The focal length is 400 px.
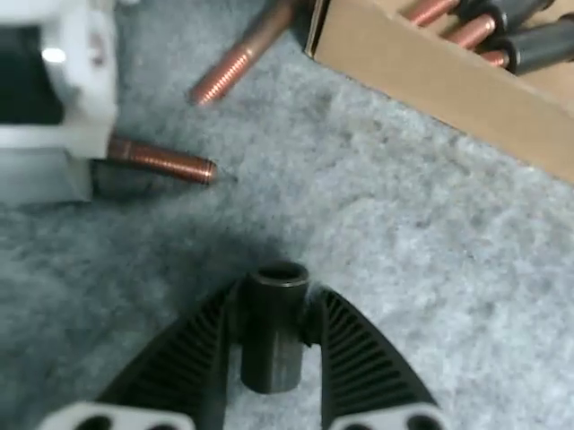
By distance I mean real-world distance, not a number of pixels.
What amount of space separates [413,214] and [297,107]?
6.1 centimetres

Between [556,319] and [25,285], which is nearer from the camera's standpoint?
[25,285]

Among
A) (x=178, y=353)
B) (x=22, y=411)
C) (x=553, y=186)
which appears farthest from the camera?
(x=553, y=186)

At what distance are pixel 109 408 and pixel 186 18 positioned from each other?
0.144 m

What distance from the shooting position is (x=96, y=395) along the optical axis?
0.122 meters

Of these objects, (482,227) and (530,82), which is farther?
(530,82)

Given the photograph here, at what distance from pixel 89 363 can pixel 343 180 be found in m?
0.104

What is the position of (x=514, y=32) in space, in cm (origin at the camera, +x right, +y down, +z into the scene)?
(9.0, -7.6, 16.8)

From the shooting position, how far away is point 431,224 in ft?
0.506

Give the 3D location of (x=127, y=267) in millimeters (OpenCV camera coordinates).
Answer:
(-56, 17, 133)

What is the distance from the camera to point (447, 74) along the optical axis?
14.4 centimetres

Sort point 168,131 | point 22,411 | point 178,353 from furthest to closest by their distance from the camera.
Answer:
point 168,131
point 22,411
point 178,353

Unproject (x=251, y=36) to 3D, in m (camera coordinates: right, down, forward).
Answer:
(-0.018, -0.070, 0.159)

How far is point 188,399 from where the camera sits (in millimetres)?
80

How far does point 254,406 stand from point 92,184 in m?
0.091

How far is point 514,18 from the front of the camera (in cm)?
17.0

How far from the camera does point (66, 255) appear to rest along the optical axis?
0.132m

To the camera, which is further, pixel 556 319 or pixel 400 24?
pixel 556 319

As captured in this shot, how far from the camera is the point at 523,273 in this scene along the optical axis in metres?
0.156

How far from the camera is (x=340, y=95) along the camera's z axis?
163 millimetres

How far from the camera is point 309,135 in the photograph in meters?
0.156

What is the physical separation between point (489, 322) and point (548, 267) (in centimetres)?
3.5

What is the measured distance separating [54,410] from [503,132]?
0.184m
